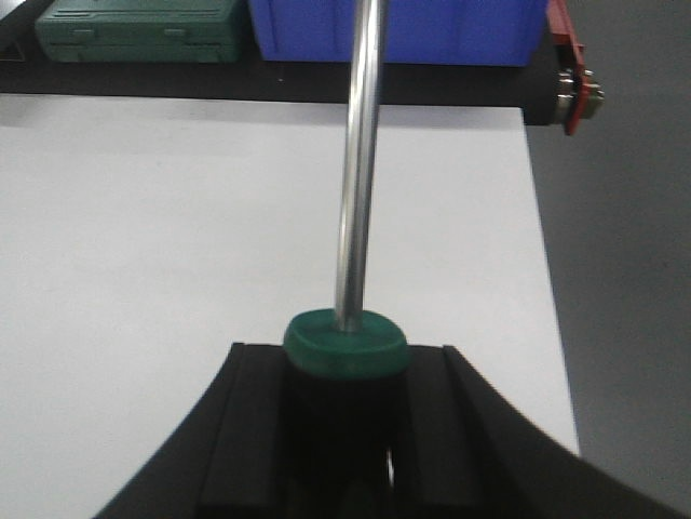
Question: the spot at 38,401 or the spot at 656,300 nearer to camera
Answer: The spot at 38,401.

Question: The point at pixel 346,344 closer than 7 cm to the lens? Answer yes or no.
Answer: No.

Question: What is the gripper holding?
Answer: A green-ended tool with a metal shaft

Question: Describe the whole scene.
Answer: A dark gripper at the bottom holds a green-ended object with a shiny metal rod pointing up the picture, over a plain white tabletop. Along the far edge is a dark bar, with a green case and a blue container by it and a red fitting at its right end. A grey floor is visible on the right.

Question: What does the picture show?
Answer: A black gripper holds a tool with a green rounded end and a long metal shaft above a white surface.

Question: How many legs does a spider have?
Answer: Eight

